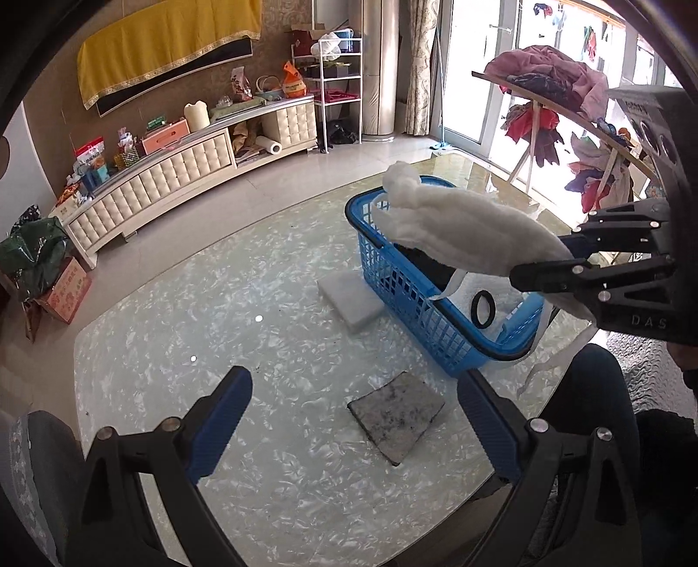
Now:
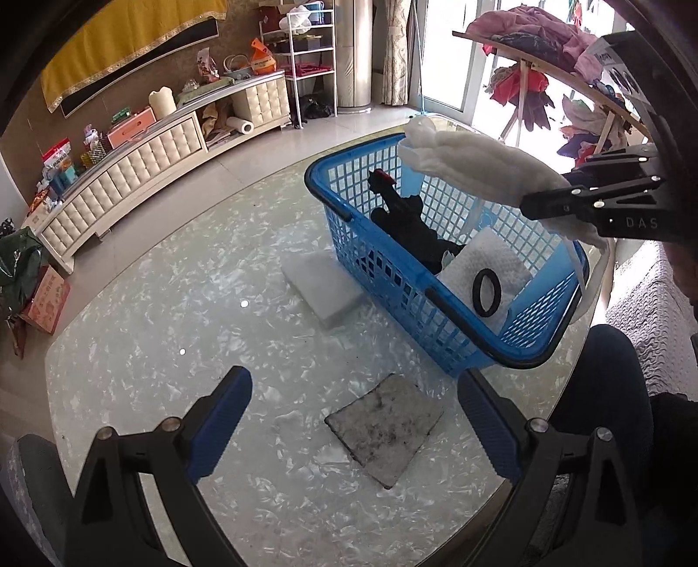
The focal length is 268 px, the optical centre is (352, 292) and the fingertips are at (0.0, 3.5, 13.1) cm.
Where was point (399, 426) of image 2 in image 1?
[407, 413]
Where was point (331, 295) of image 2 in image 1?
[358, 306]
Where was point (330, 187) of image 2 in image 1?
[364, 218]
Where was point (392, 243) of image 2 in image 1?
[411, 265]
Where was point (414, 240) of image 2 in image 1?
[428, 265]
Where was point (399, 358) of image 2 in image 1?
[410, 360]
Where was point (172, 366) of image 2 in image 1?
[213, 356]
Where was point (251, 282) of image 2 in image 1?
[289, 292]
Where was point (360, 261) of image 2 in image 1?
[385, 280]
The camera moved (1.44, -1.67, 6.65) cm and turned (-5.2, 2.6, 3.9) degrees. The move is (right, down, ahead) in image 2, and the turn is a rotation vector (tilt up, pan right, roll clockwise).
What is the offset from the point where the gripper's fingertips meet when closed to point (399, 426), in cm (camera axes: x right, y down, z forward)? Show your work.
In image 1: (407, 413)
Lens distortion: large, but it mostly cancels out here
With the camera's turn undone = (407, 413) rotated by (5.2, -2.6, -3.9) degrees = (400, 381)
Shift in y = 381 - 426 = -45 px
Pixels from centre = 381 - 292 = 89 px
Depth = (focal length * move down - pixels from centre * move ahead) / shift = (268 * (-1.67) - 89 * 6.65) / (-45) = (-447.56 - 591.85) / (-45) = -1039.41 / (-45) = 23.1 cm
Right of the camera ~ 4.4 cm
Down from the camera ~ 12.8 cm
Offset = (right, down, depth) - fingertips = (4.4, 12.8, 23.1) - (0.0, 3.5, 13.1) = (4.4, 9.3, 10.0) cm
If I closed now, would that point be between the fingertips? no
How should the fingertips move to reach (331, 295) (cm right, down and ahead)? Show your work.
In image 1: (358, 306)
Lens distortion: small
With the camera's turn undone = (358, 306) rotated by (5.2, -2.6, -3.9) degrees = (346, 282)
Shift in x = 346 - 331 = 15 px
Pixels from centre = 346 - 352 = -6 px
Depth = (focal length * move right - pixels from centre * move ahead) / shift = (268 * 1.44 - (-6) * 6.65) / 15 = (385.92 - (-39.9)) / 15 = 425.82 / 15 = 28.4 cm
Right of the camera = (x - centre x) * depth / focal length = (331 - 352) * 28.4 / 268 = -2.2 cm
Down from the camera = (y - centre y) * depth / focal length = (295 - 292) * 28.4 / 268 = 0.3 cm
Offset = (right, down, depth) - fingertips = (-2.2, 0.3, 28.4) - (0.0, 3.5, 13.1) = (-2.2, -3.2, 15.3) cm
If I closed now, would that point be between the fingertips? no
